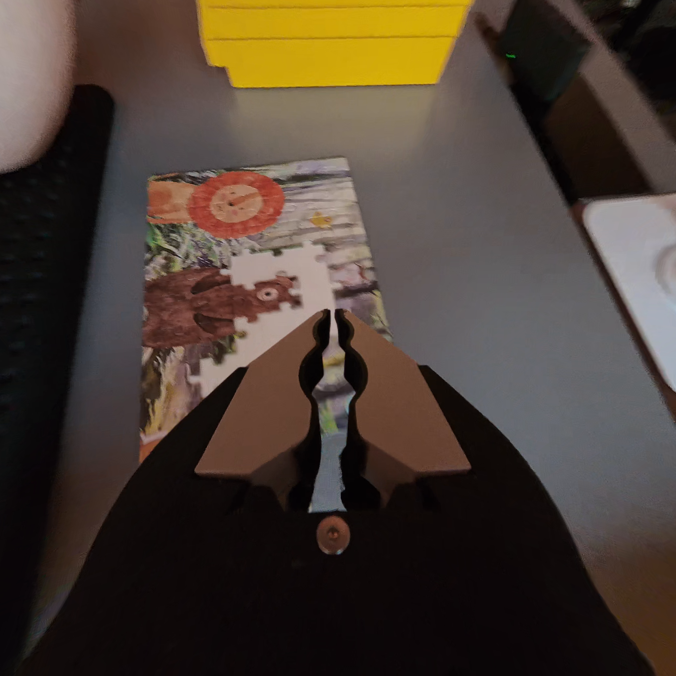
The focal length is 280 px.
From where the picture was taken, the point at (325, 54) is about 0.333 metres away.
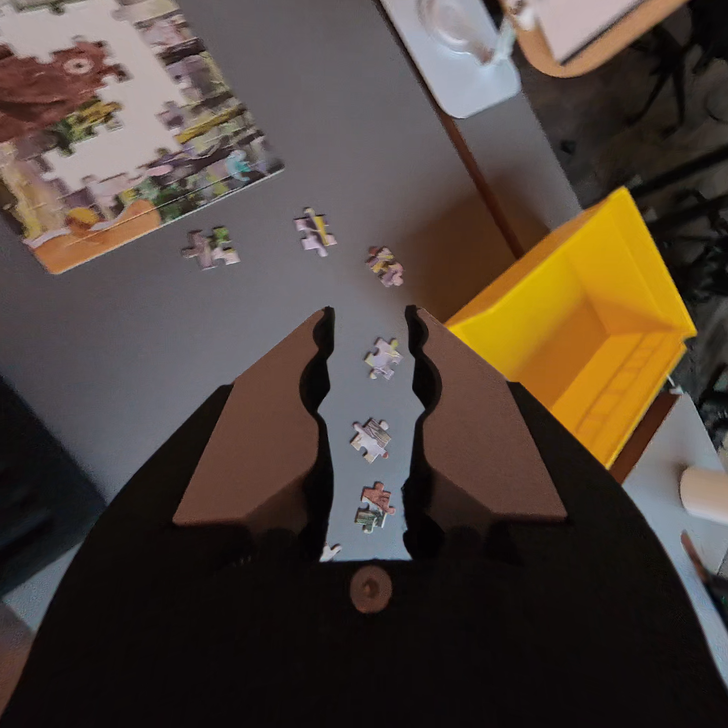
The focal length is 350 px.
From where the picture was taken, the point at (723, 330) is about 2.067 metres away.
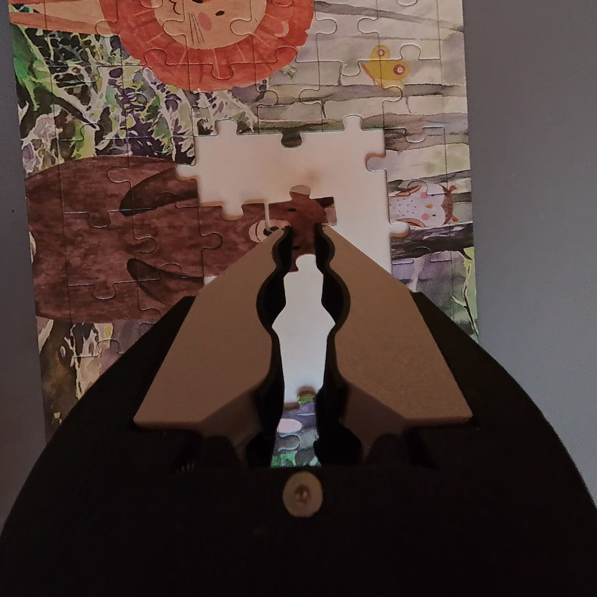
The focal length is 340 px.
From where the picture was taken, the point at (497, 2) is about 0.152 metres away.
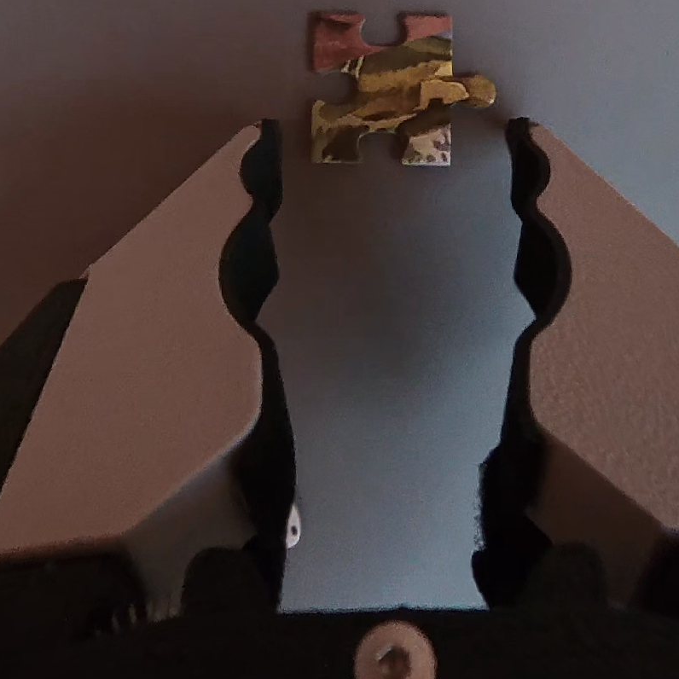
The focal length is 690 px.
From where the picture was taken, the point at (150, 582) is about 0.073 metres away.
